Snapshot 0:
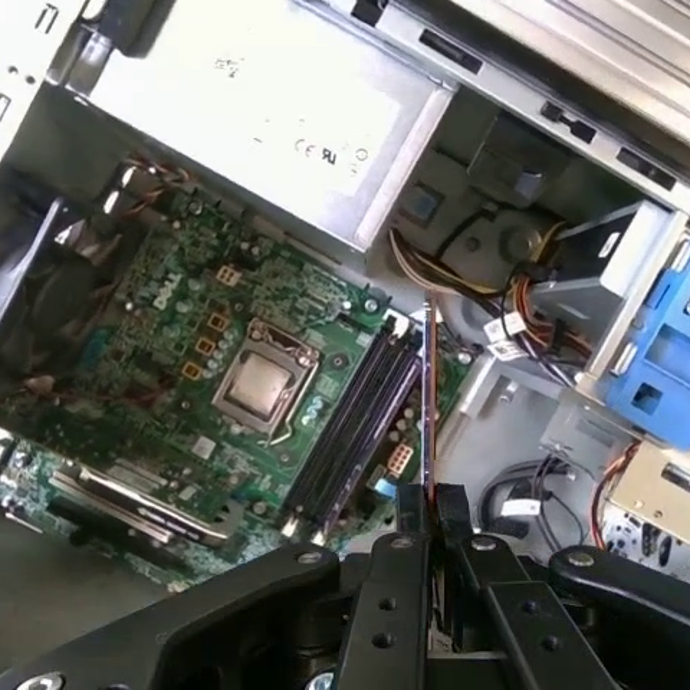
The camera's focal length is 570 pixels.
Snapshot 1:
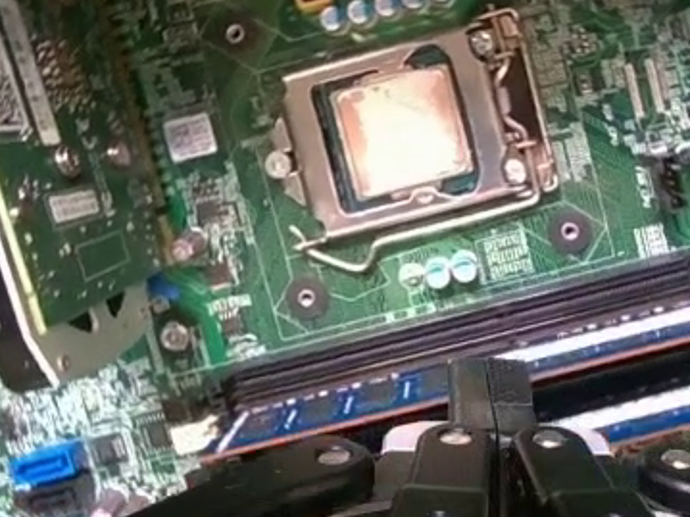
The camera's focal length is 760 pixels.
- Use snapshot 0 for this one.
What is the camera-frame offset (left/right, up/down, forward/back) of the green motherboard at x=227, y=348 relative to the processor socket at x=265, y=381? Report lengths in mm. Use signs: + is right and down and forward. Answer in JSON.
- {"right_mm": -25, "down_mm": -22, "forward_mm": 1}
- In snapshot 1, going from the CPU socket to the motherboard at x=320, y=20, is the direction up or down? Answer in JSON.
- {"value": "up"}
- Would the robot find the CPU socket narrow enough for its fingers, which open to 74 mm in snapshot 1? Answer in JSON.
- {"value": true}
